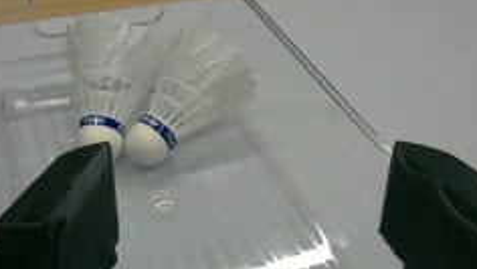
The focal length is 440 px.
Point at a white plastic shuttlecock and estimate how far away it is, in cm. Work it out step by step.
Position in the image: (207, 83)
Edge pixels: (140, 117), (237, 51)
Size in the image = √((237 - 140)² + (117 - 51)²) = 117 px
True size ≈ 6.6 cm
Depth = focal length · true size / size in the image = 440 · 6.6 / 117 = 24.8 cm
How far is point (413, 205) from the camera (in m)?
0.092
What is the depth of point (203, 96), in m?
0.250
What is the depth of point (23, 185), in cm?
24.6
